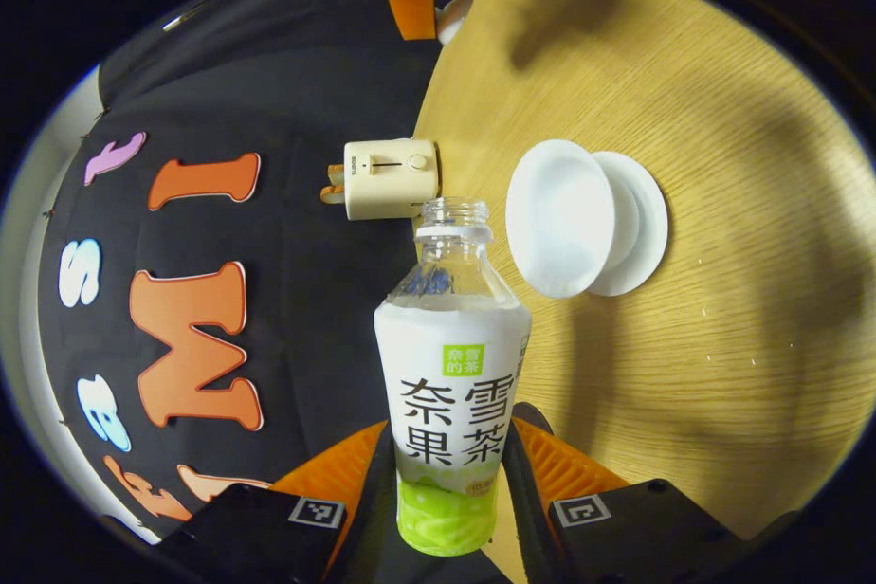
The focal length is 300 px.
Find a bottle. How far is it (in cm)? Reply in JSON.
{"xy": [450, 319], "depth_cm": 9.0}
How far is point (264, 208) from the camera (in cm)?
56.9
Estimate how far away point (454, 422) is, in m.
0.10
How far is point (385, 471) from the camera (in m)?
0.10
